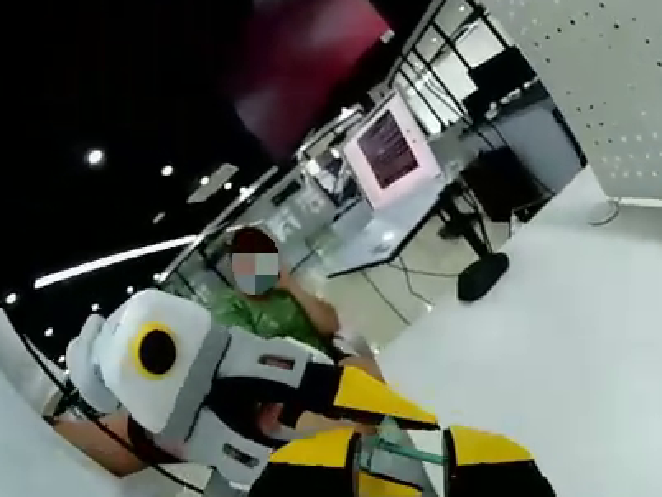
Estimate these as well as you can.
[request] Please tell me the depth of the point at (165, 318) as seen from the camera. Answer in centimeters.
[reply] 16.3 centimeters.
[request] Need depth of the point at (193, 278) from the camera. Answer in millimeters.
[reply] 5504 millimeters.
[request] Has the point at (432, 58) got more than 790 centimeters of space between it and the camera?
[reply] No.
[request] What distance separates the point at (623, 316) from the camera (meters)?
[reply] 0.236 meters.
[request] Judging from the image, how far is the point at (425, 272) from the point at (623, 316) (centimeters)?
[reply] 282.6 centimeters.
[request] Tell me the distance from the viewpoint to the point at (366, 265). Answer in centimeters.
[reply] 71.3 centimeters.
